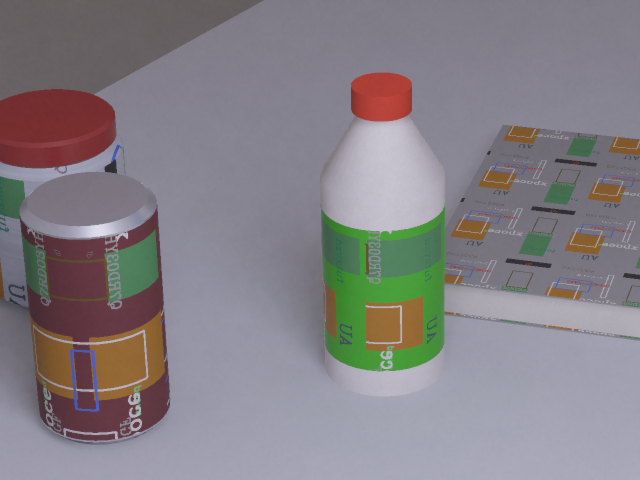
The distance of the bottle at (383,246) from point (597,149) is about 28.6 cm.
Between point (488,415) and point (597,149), the one closer to the camera is point (488,415).
The range from the camera to the bottle at (383,246) is 105.8 cm.
Seen from the camera, of point (599,258) and the can at (96,306) the further one is point (599,258).
From the lens, point (97,257) is about 101.2 cm away.
From the camera's viewpoint, the closer of point (624,278) and point (522,51) is point (624,278).
Point (306,204) appears at a camera distance of 129.1 cm.
The 3D distance between point (306,204) and the can at (96,306) comes to 29.0 cm.
